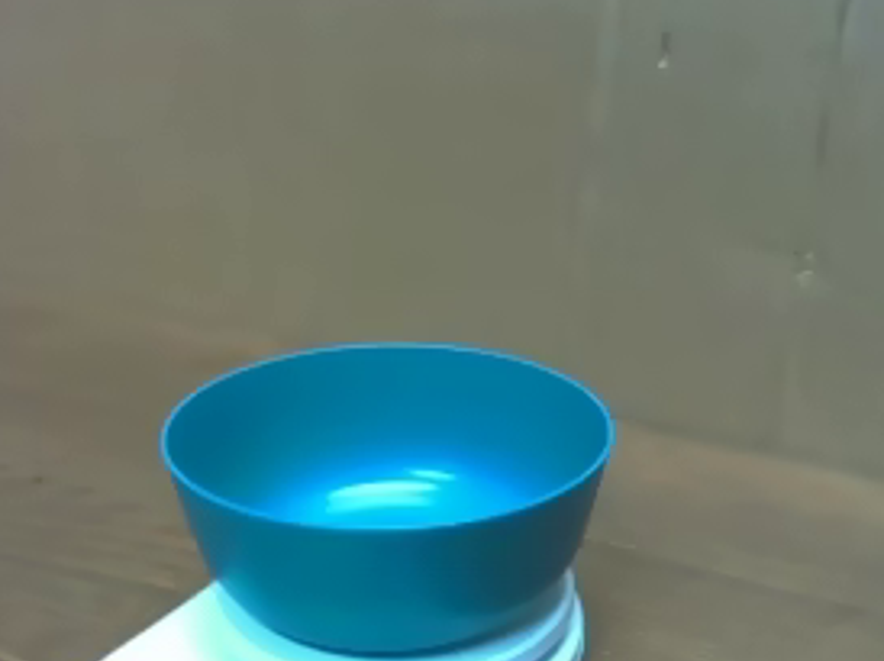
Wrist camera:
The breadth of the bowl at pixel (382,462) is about 14 centimetres.
